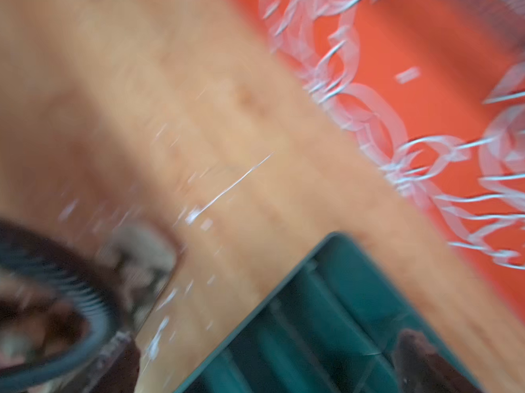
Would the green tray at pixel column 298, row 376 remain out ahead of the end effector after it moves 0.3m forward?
nope

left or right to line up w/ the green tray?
right

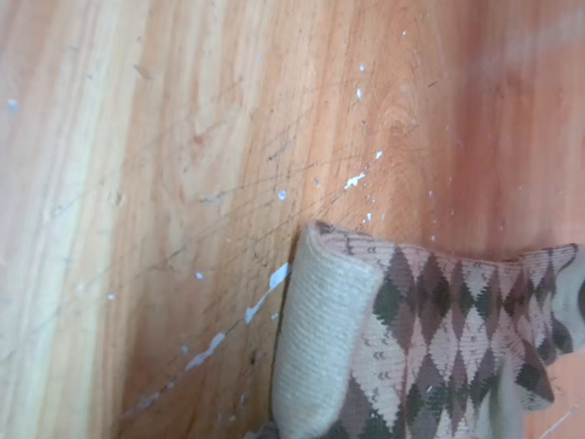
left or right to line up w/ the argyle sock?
right

